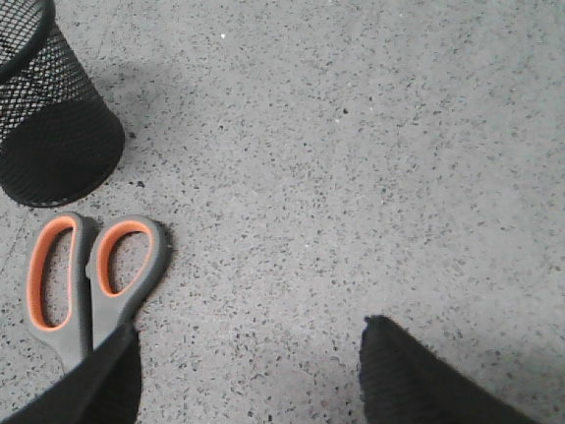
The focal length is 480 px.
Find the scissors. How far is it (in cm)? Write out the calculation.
Location: (98, 309)
Endpoints: (27, 324), (147, 219)
Size in pixels = sqrt((147 - 27)^2 + (324 - 219)^2) = 159 px
Real size ≈ 7.9 cm
Depth = focal length * real size / size in pixels = 480 * 7.9 / 159 = 23.8 cm
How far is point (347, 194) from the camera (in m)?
0.26
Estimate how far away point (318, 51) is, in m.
0.32
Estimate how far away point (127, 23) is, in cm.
36.4
